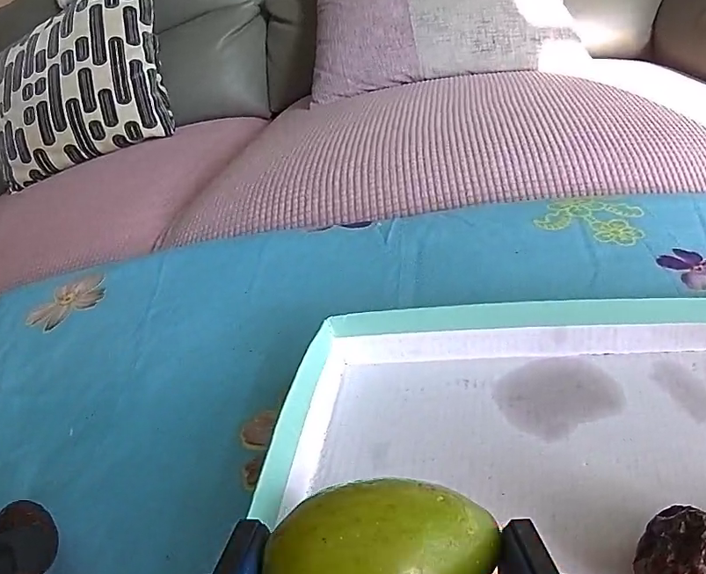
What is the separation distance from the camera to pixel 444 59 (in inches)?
28.06

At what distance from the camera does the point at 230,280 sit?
1.289 feet

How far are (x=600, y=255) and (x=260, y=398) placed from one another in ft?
0.74

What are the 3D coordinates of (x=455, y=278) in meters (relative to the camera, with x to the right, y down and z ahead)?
(0.063, -0.006, 0.331)

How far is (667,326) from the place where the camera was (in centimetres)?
23.4

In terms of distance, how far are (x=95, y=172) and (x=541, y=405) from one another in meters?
0.81

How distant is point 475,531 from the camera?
0.10 metres

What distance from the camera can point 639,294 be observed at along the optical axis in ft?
0.92

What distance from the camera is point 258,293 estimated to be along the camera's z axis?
0.37 metres

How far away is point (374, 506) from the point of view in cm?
10.2

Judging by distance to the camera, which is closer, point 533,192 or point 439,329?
point 439,329

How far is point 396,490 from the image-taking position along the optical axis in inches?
4.20

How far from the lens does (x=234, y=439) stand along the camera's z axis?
0.869 feet

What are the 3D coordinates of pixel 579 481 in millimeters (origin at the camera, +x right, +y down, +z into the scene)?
(92, 76, 194)

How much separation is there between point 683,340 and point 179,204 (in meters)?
0.60

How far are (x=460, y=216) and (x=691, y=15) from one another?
708 mm

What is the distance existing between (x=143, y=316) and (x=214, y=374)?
0.369ft

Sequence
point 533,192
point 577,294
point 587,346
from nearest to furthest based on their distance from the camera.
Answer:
point 587,346 < point 577,294 < point 533,192

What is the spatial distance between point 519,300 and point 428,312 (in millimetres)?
70

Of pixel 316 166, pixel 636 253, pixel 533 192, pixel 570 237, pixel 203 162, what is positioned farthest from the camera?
pixel 203 162

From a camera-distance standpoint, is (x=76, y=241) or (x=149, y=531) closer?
(x=149, y=531)

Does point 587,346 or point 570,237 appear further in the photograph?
point 570,237

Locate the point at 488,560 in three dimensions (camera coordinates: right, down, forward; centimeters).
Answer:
(2.8, 5.6, 9.8)
